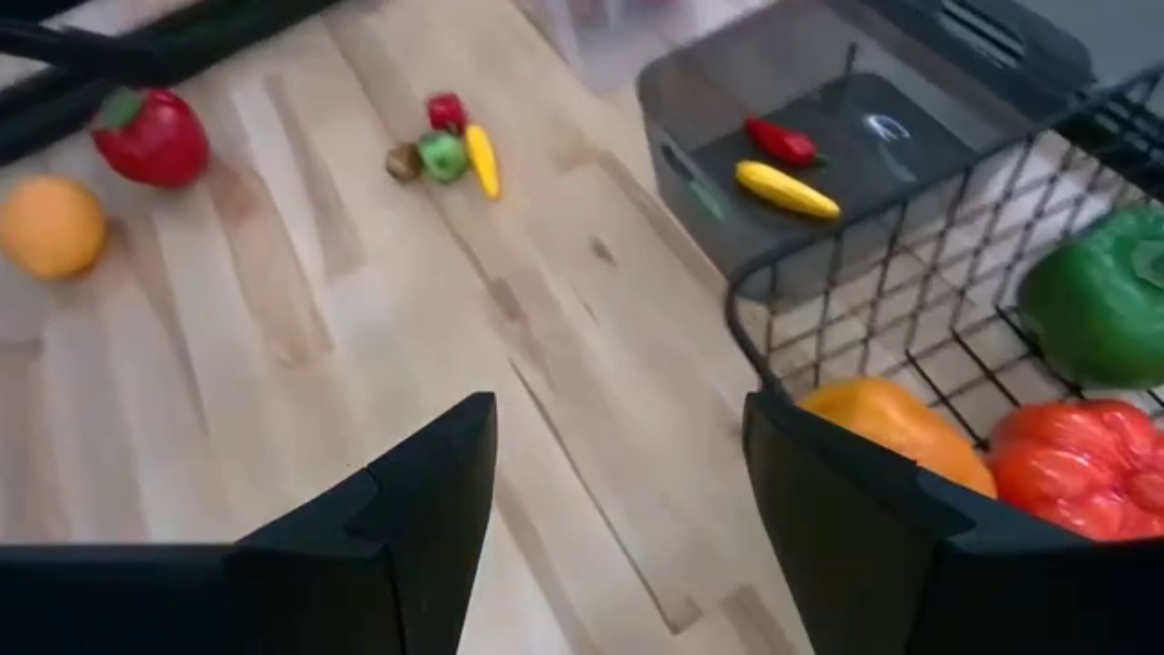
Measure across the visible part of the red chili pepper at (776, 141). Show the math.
Real size ≈ 5.0 cm
Edge pixels: (743, 130), (817, 156)
Size in pixels = √((817 - 743)² + (156 - 130)²) = 78 px
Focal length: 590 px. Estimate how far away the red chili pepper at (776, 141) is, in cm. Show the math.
Distance from the camera = focal length · real size / size in pixels = 590 · 5.0 / 78 = 37.8 cm
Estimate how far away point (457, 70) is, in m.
0.467
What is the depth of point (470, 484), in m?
0.083
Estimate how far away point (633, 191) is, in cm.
38.9
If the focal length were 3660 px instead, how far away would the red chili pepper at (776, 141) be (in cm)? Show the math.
Distance from the camera = focal length · real size / size in pixels = 3660 · 5.0 / 78 = 234.6 cm
